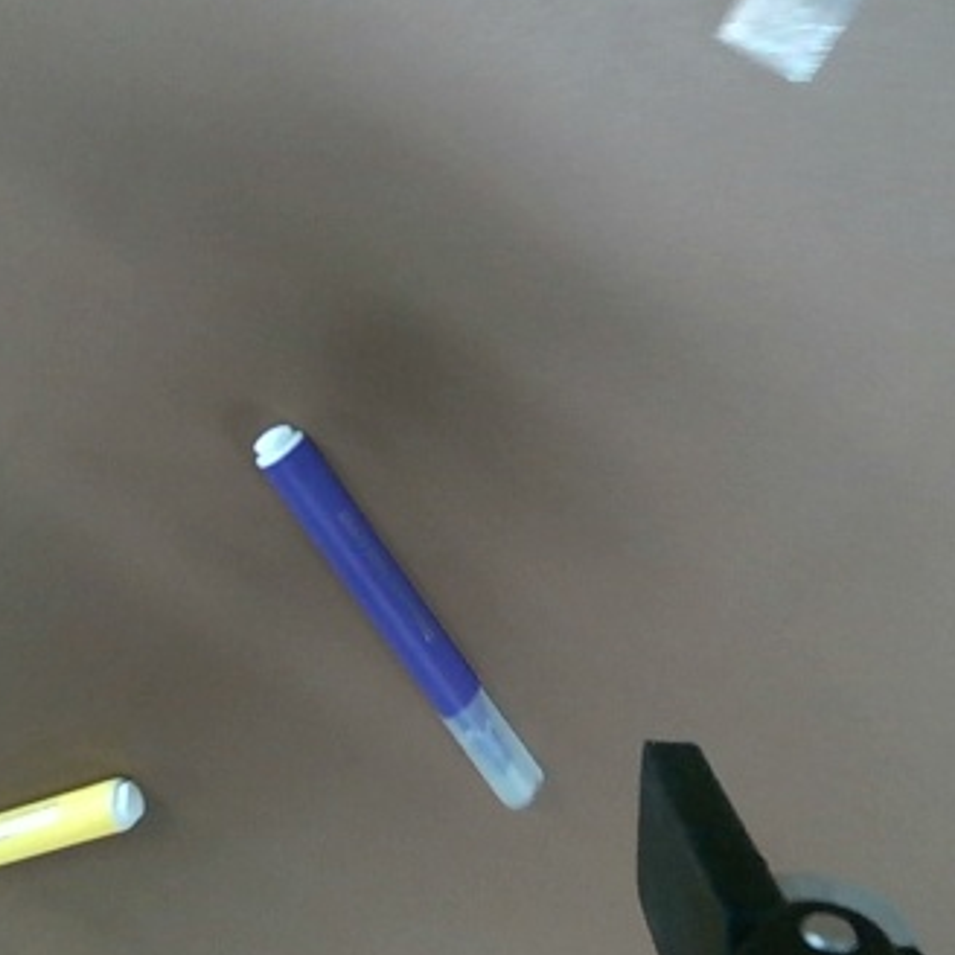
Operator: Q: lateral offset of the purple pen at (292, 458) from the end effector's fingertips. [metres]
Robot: 0.014 metres left, approximately.
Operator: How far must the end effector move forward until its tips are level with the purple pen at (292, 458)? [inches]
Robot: Looks like 5.8 inches.
